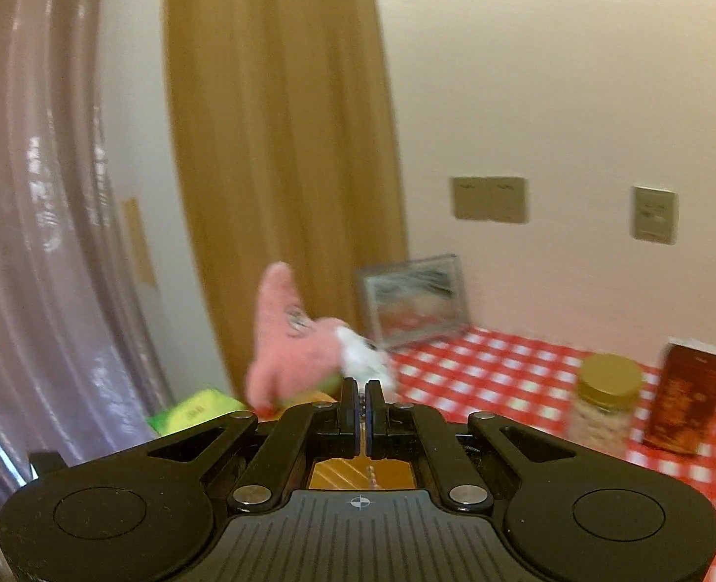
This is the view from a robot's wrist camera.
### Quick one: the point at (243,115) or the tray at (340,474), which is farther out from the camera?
The point at (243,115).

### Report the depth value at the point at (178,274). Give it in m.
0.618 m.

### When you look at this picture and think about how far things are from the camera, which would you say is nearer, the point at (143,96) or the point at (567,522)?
The point at (567,522).

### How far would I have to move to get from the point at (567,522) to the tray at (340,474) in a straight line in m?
0.434 m.

